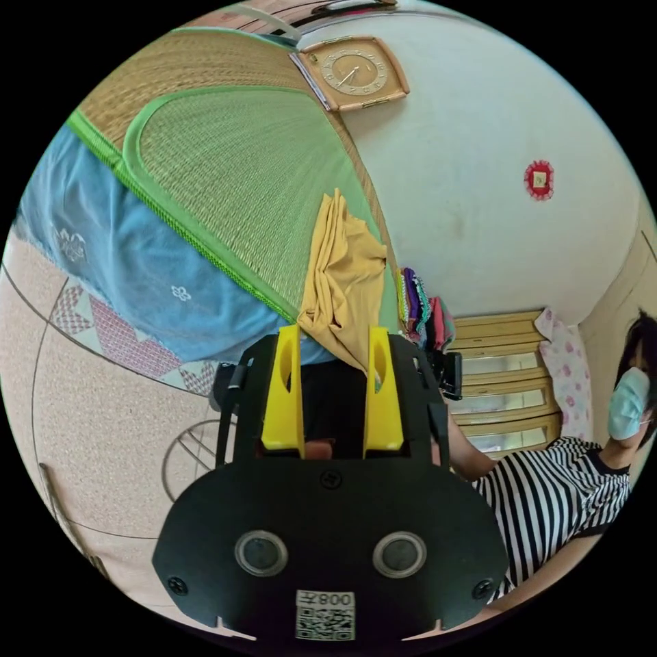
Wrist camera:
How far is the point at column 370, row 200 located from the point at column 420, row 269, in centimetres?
approx. 63 cm
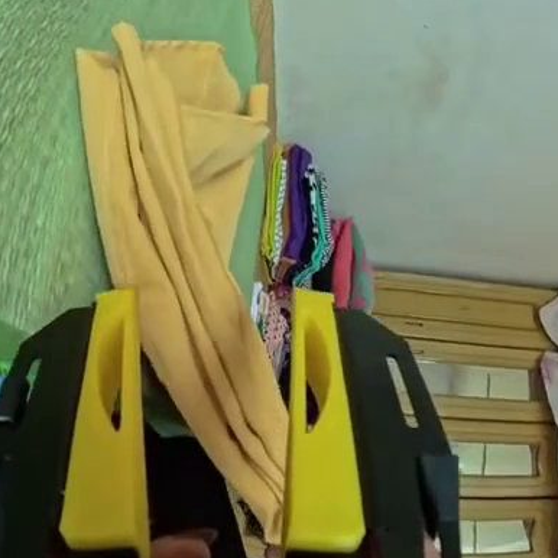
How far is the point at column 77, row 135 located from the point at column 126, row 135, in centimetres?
approx. 2 cm
